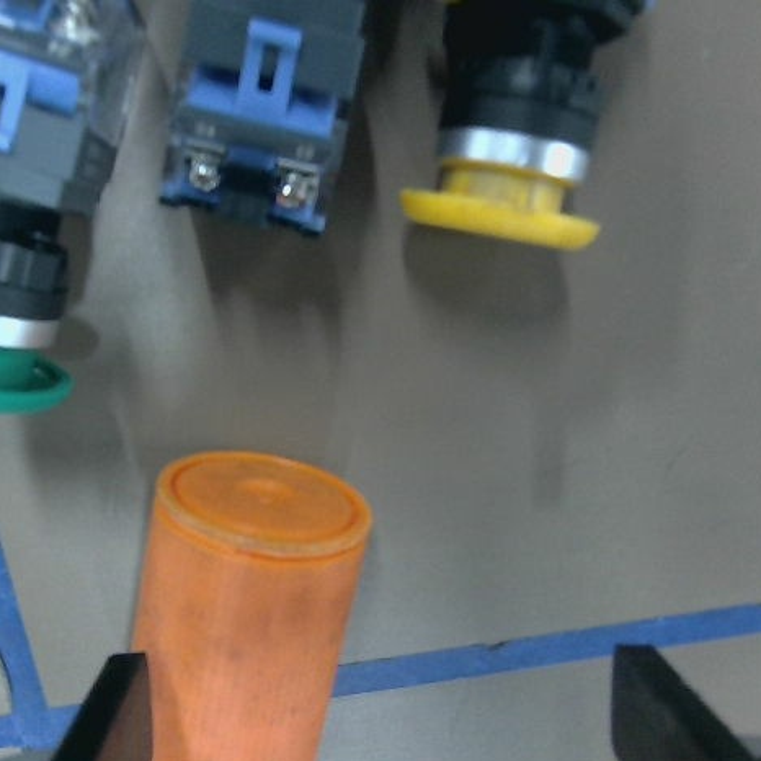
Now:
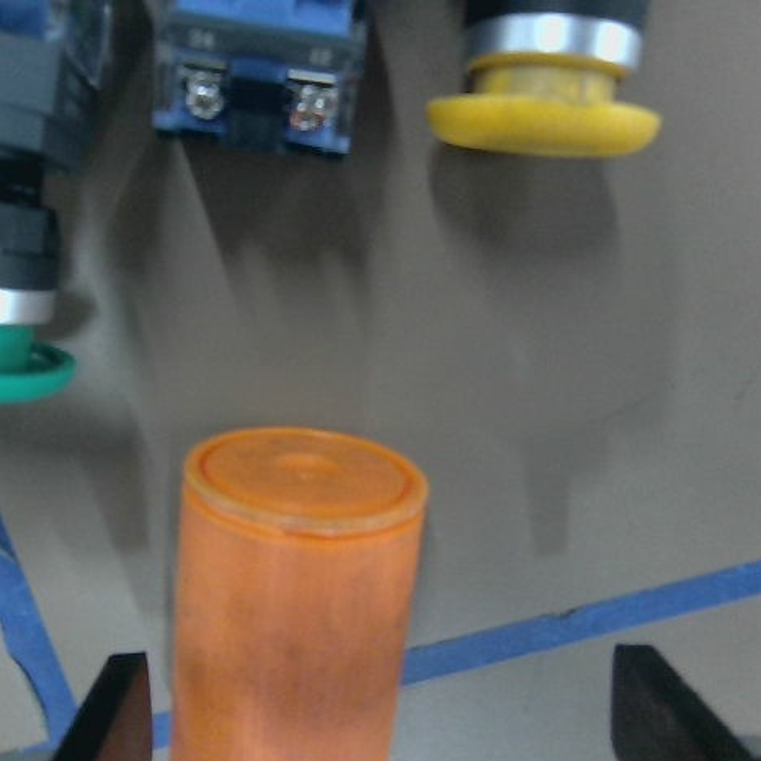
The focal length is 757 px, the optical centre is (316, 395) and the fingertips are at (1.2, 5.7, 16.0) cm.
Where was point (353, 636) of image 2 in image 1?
[290, 647]
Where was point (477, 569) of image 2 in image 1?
[416, 597]
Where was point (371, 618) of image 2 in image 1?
[308, 632]
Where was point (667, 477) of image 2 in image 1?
[597, 532]
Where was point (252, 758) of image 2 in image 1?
[189, 745]
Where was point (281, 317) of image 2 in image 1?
[261, 357]
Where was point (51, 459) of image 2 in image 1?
[41, 462]
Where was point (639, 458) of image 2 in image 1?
[573, 512]
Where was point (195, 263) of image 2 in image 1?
[187, 305]
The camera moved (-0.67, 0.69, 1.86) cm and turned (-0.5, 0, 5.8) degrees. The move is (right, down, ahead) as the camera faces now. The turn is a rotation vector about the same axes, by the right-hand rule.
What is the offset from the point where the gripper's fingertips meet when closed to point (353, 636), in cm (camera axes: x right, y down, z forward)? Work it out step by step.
Match in image 1: (290, 647)
Lens distortion: small
With the camera's turn undone = (290, 647) rotated by (0.5, 0, -5.8) degrees = (315, 641)
Parallax in x = 315 - 353 = -38 px
Pixels from centre = 315 - 316 = -1 px
Depth = (focal length * move right - pixels from centre * move ahead) / parallax = (757 * (-0.67) - (-1) * 1.86) / (-38) = (-507.19 - (-1.86)) / (-38) = -505.33 / (-38) = 13.3 cm
Right of the camera = (x - centre x) * depth / focal length = (353 - 316) * 13.3 / 757 = 0.7 cm
Down from the camera = (y - centre y) * depth / focal length = (636 - 395) * 13.3 / 757 = 4.2 cm
From the fingertips = (right, down, depth) - fingertips = (0.7, 4.2, 13.3) - (1.2, 5.7, 16.0) = (-0.5, -1.5, -2.7) cm
Between the fingers? no
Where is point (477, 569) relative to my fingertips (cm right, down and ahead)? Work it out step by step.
Match in image 1: (416, 597)
Lens distortion: small
With the camera's turn undone = (416, 597) rotated by (0.5, 0, -5.8) degrees = (435, 579)
Parallax in x = 435 - 477 = -42 px
Pixels from centre = 435 - 316 = 119 px
Depth = (focal length * move right - pixels from centre * move ahead) / parallax = (757 * (-0.67) - 119 * 1.86) / (-42) = (-507.19 - 221.34) / (-42) = -728.53 / (-42) = 17.3 cm
Right of the camera = (x - centre x) * depth / focal length = (477 - 316) * 17.3 / 757 = 3.7 cm
Down from the camera = (y - centre y) * depth / focal length = (569 - 395) * 17.3 / 757 = 4.0 cm
From the fingertips = (right, down, depth) - fingertips = (3.7, 4.0, 17.3) - (1.2, 5.7, 16.0) = (2.5, -1.7, 1.3) cm
Between the fingers? maybe
